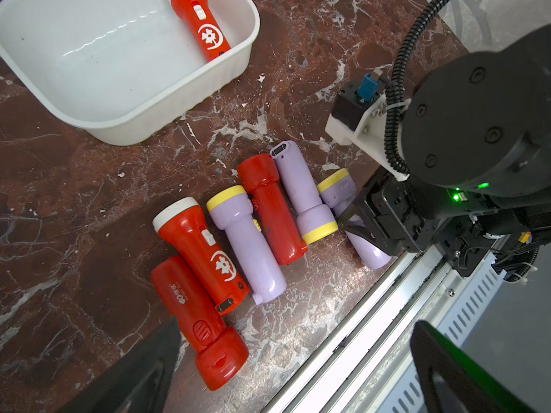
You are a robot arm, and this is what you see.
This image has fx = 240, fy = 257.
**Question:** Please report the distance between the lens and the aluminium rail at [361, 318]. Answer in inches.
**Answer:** 12 in

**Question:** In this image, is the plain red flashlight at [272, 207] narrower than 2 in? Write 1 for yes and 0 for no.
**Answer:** 1

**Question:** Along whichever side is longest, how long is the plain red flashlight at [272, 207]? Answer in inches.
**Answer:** 5 in

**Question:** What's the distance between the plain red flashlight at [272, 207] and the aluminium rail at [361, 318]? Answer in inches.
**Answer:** 7 in

